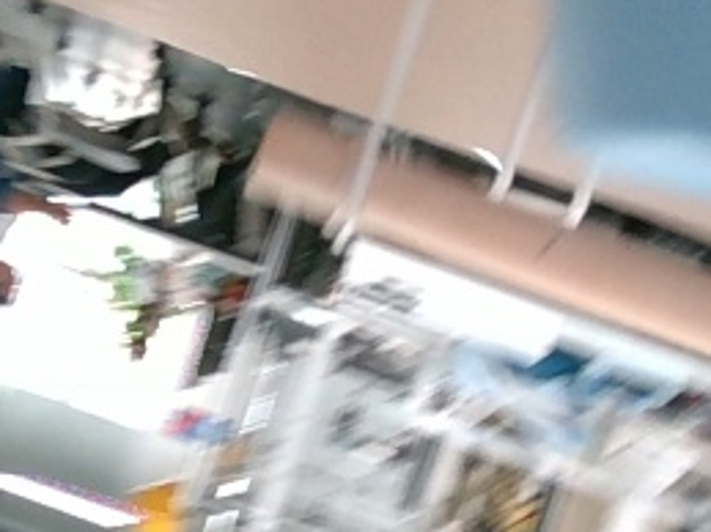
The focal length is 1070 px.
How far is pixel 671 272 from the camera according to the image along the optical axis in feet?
0.60

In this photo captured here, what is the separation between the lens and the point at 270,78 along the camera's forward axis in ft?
2.84

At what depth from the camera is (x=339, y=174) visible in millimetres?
182

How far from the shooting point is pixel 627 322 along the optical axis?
187 mm

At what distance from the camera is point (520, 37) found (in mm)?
595

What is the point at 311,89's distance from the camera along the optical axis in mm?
858

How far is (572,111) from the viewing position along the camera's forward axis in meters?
0.18

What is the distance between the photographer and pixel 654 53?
16.4 cm
